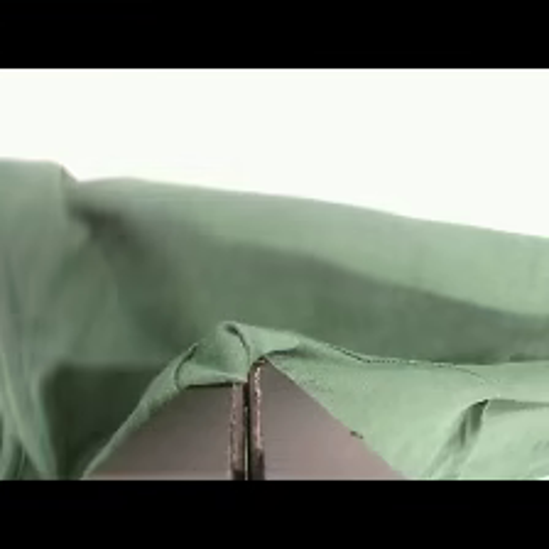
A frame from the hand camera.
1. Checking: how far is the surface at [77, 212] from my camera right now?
In this image, the depth of the surface at [77, 212] is roughly 7.4 in.
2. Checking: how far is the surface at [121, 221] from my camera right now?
In this image, the depth of the surface at [121, 221] is roughly 7.7 in.
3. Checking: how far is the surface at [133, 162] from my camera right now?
In this image, the depth of the surface at [133, 162] is roughly 7.4 in.
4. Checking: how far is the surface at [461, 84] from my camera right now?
In this image, the depth of the surface at [461, 84] is roughly 9.9 in.
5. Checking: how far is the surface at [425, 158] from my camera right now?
In this image, the depth of the surface at [425, 158] is roughly 10.1 in.
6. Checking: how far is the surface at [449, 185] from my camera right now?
In this image, the depth of the surface at [449, 185] is roughly 10.7 in.
